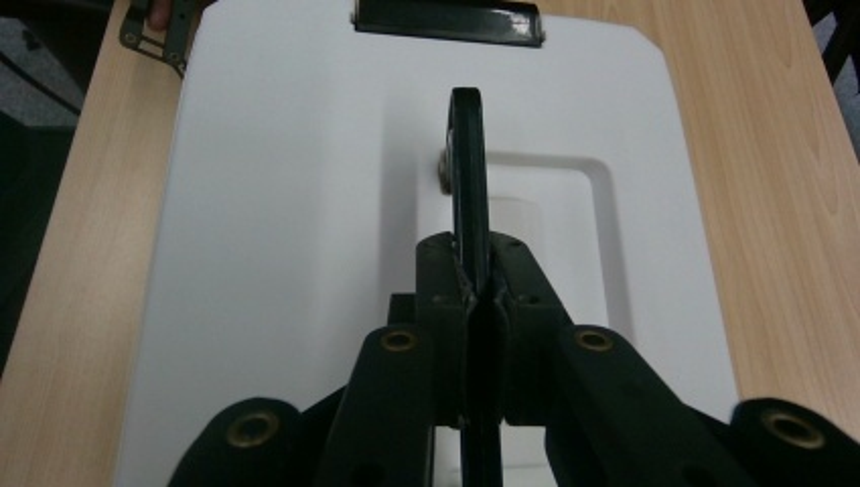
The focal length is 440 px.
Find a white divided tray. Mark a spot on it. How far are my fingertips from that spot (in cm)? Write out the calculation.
Where the fingertips would meet: at (464, 268), depth: about 11.2 cm
White divided tray: at (305, 201), depth: about 14.9 cm
Ahead = object depth - fingertip depth = 14.9 - 11.2 = 3.7 cm
Right of the fingertips: about -5.1 cm
Down from the fingertips: about -2.0 cm
Distance = sqrt(ahead^2 + right^2 + down^2) = sqrt(3.7^2 + (-5.1)^2 + (-2.0)^2) = 6.6 cm
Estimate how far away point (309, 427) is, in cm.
6.2
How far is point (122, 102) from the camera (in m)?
0.297
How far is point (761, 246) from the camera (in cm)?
33.0
